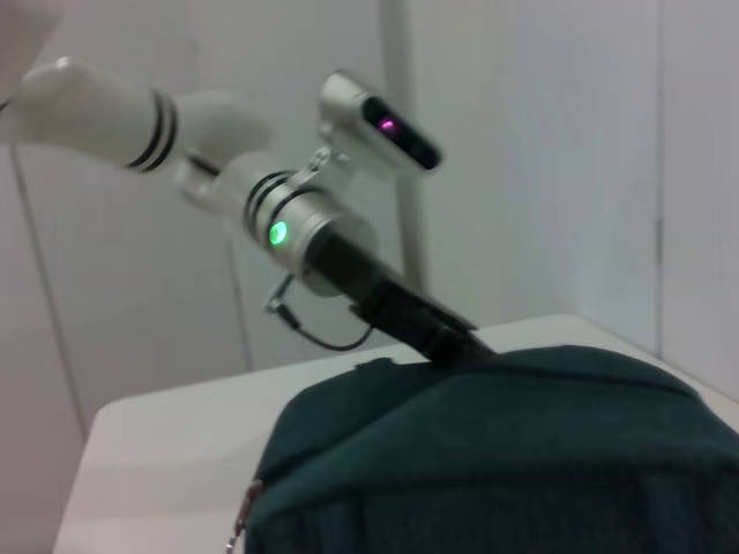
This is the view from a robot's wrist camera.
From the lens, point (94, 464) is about 66.4 cm away.
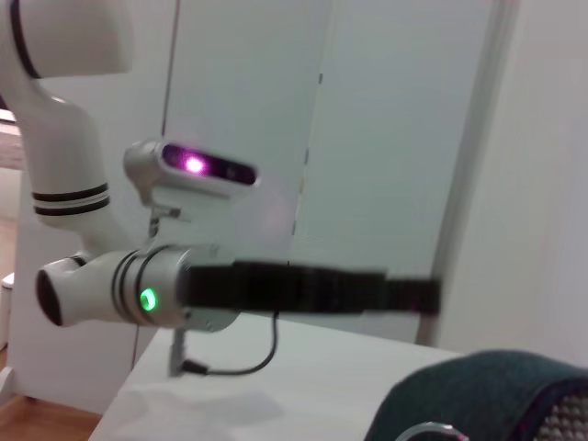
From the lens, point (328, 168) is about 134.9 cm away.
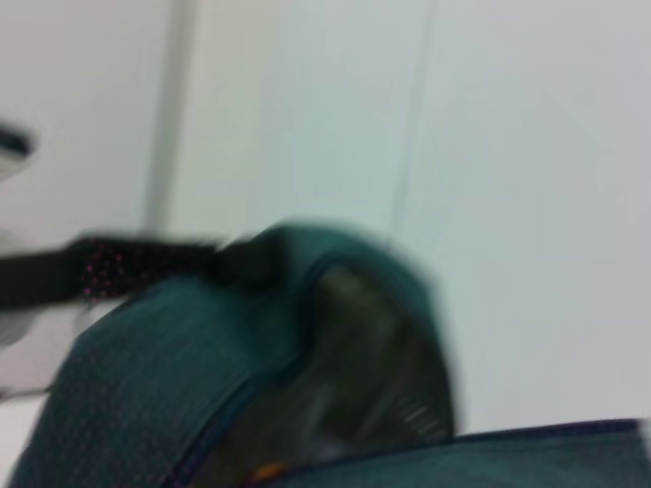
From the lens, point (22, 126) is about 117.4 cm away.
